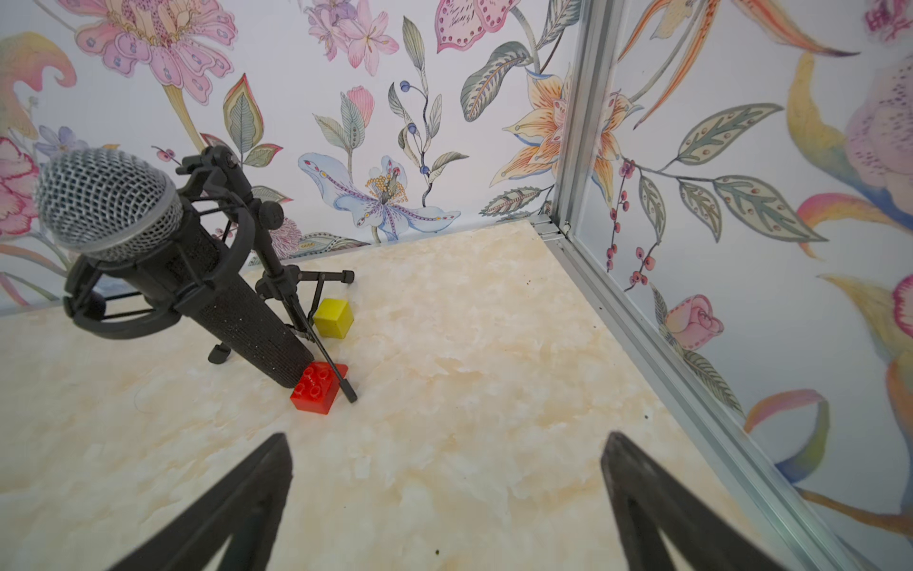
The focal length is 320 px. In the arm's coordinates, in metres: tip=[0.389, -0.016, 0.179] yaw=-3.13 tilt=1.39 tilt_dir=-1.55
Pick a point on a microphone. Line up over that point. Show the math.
Microphone: pixel (115, 212)
Where the gripper would land: below the picture
Gap right in the picture ≈ -0.148 m
Gap up in the picture ≈ 0.083 m
Picture right, in the arm's axes = (cos(yaw), sin(yaw)) = (cos(-3.13), sin(-3.13)) = (-1.000, -0.012)
Picture up, in the arm's axes = (-sin(yaw), cos(yaw)) = (0.012, -1.000)
Move = gap right × picture right + gap up × picture up = -0.148 × (-1.000, -0.012) + 0.083 × (0.012, -1.000) = (0.149, -0.081) m
Goal = tip + move = (0.389, -0.016) + (0.149, -0.081) = (0.538, -0.097) m
Distance to move = √(0.149² + (-0.081)²) = 0.170 m
Lined up already (within 0.02 m)? 0.170 ≥ 0.02, so no
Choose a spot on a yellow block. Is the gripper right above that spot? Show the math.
Yellow block: pixel (334, 318)
Where the gripper would land: below the picture
Gap right in the picture ≈ -0.128 m
Gap up in the picture ≈ 0.199 m
Picture right, in the arm's axes = (cos(yaw), sin(yaw)) = (cos(-3.13), sin(-3.13)) = (-1.000, -0.012)
Picture up, in the arm's axes = (-sin(yaw), cos(yaw)) = (0.012, -1.000)
Move = gap right × picture right + gap up × picture up = -0.128 × (-1.000, -0.012) + 0.199 × (0.012, -1.000) = (0.130, -0.197) m
Goal = tip + move = (0.389, -0.016) + (0.130, -0.197) = (0.519, -0.213) m
Distance to move = √(0.130² + (-0.197)²) = 0.236 m
Lined up (within 0.02 m)? 0.236 ≥ 0.02, so no
